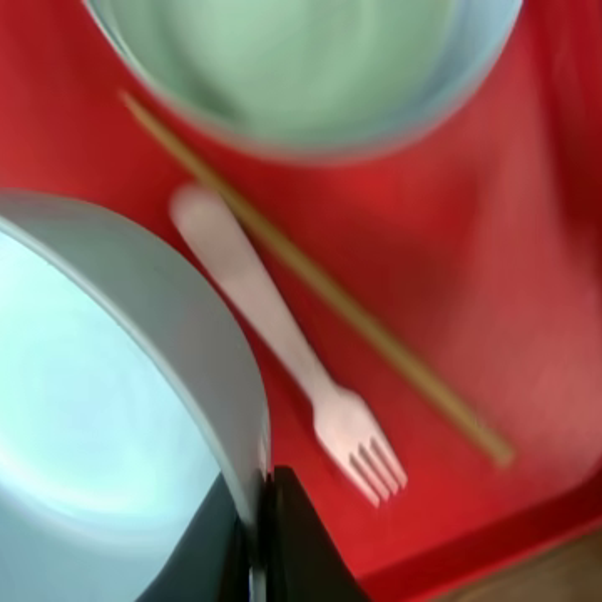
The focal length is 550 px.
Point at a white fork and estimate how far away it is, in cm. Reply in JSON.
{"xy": [352, 437], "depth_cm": 24.4}
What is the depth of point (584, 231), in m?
0.258
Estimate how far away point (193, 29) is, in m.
0.210
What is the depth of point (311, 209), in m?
0.232
